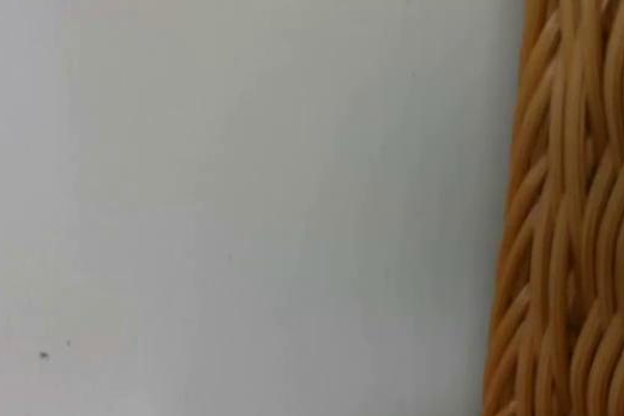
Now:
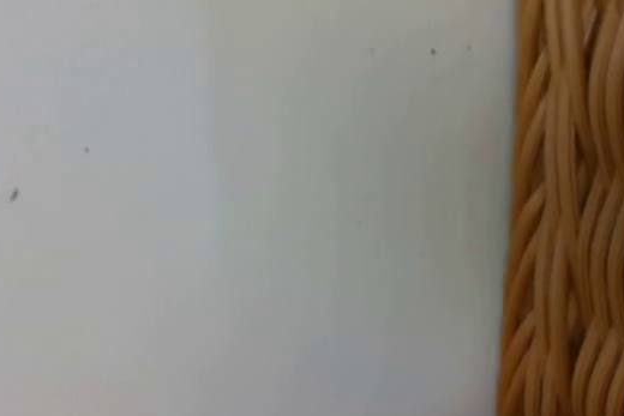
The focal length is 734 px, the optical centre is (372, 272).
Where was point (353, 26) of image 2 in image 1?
out of view
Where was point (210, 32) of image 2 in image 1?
out of view
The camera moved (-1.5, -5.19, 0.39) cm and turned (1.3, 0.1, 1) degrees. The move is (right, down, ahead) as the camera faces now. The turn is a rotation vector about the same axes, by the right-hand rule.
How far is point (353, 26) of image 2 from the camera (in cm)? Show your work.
Same point in image 1: out of view, so can't triangulate
Estimated depth ≈ 13.0 cm
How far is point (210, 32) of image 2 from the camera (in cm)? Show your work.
Same point in image 1: out of view, so can't triangulate
Estimated depth ≈ 11.9 cm
